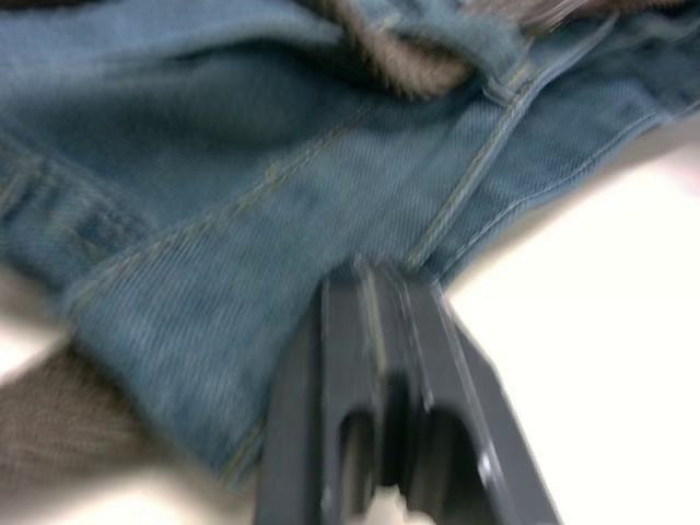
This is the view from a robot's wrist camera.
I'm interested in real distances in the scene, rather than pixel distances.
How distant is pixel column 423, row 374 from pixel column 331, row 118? Approx. 7.5 cm
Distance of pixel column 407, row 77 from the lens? Approx. 10.7 cm
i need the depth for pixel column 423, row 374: Approx. 5.9 cm
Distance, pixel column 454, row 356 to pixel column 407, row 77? Approx. 7.5 cm
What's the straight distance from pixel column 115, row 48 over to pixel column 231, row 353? Approx. 6.9 cm
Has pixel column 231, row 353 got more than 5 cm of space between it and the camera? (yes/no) Yes
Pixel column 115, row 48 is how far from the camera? Approx. 9.0 cm
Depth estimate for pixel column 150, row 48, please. Approx. 9.0 cm
